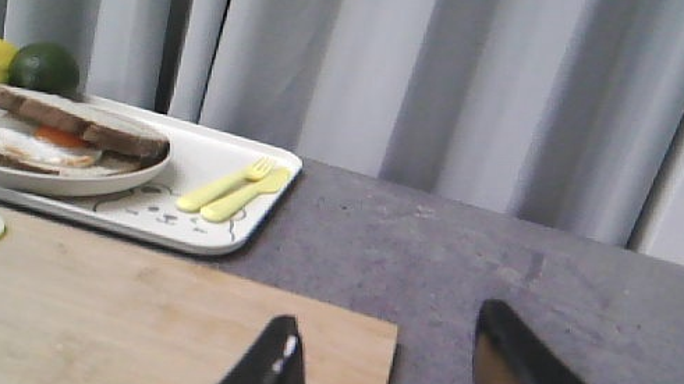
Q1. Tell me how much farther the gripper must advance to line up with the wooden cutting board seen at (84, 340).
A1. Approx. 0.227 m

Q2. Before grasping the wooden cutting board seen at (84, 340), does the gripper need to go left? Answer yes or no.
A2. Yes

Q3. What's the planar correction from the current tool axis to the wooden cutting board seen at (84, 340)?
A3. Left 0.170 m and down 0.151 m

